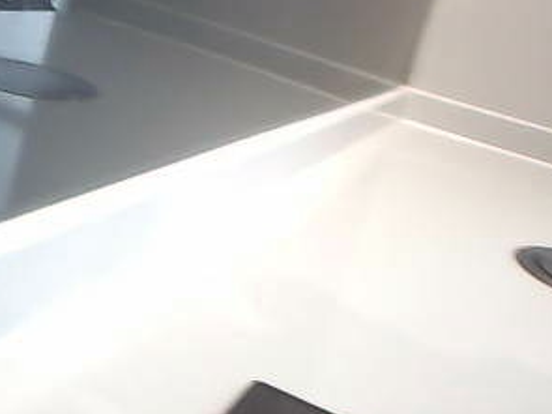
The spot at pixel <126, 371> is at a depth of 39.7 cm.
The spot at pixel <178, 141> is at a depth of 57.6 cm.
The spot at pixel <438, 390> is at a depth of 46.8 cm.
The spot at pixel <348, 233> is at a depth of 69.6 cm.
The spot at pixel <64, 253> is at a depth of 42.0 cm.
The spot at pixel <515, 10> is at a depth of 122.7 cm.
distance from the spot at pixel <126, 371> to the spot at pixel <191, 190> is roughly 18.6 cm
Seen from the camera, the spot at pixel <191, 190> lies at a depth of 56.1 cm.
